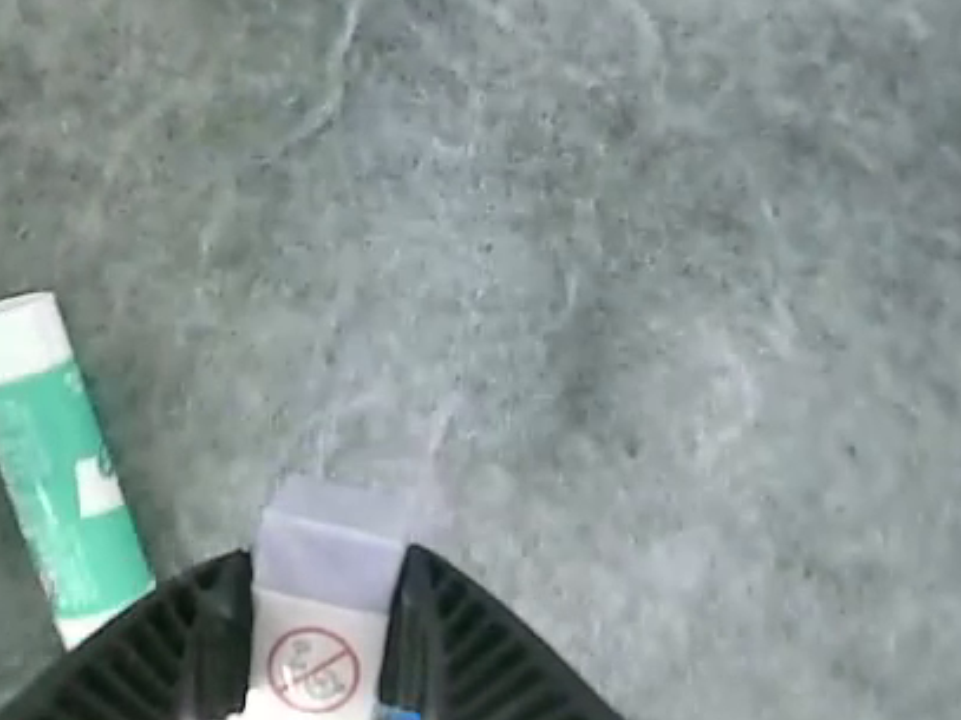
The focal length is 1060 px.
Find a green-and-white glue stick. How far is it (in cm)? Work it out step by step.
Position in the image: (10, 345)
Opposite edges: (6, 484), (107, 446)
Span in the image = √((107 − 6)² + (484 − 446)²) = 108 px
Physical span ≈ 2.0 cm
Depth = focal length × physical span ÷ span in the image = 1060 × 2.0 ÷ 108 = 19.6 cm
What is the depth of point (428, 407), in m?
0.205
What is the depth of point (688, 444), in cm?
20.6
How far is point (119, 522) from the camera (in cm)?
20.5
